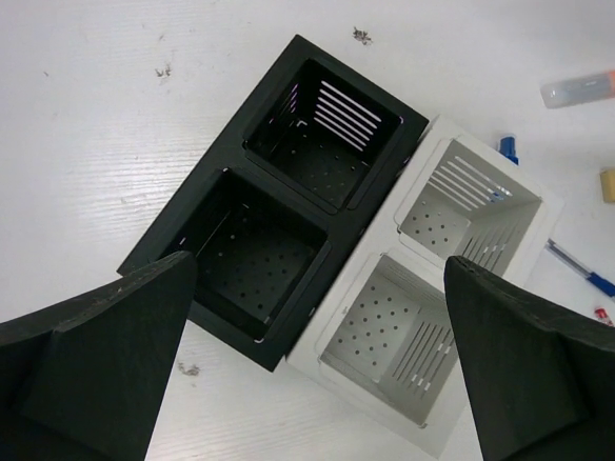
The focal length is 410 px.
Along the approach axis only, how far from the fingertips to the white slatted box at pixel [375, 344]? (in inches) Reply in plain English.
Answer: Along where the gripper points, the separation between its tips and the white slatted box is 2.1 inches.
left or right of the gripper, the orange-capped highlighter? Reply in plain English.
Answer: From the hand's current position, the orange-capped highlighter is to the right.
What is the lateral distance, with direction, from the gripper tips to the small beige eraser? (in inches) Reply in plain English.
Answer: The side-to-side move that centers the gripper on the small beige eraser is 11.6 inches right.
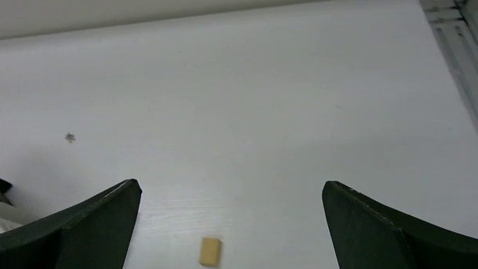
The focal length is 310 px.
Along the approach axis only, how far from the fingertips to the square beige eraser? (in inches) Reply in plain English.
Answer: Along where the gripper points, the separation between its tips and the square beige eraser is 3.0 inches.
left or right of the gripper, the square beige eraser? Reply in plain English.
Answer: From the hand's current position, the square beige eraser is to the left.
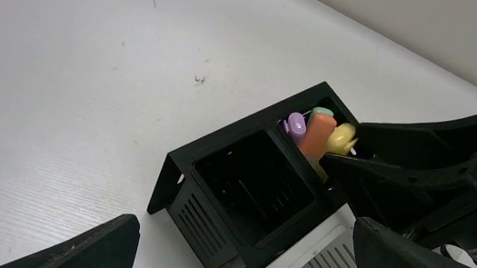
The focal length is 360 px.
Along the approach axis only, how far from the fingertips to the black compartmented box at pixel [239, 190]? (in inches) Reply in plain English.
Answer: Along where the gripper points, the separation between its tips and the black compartmented box is 5.9 inches.
left or right of the gripper, the black compartmented box? Reply in plain English.
Answer: From the hand's current position, the black compartmented box is to the left.
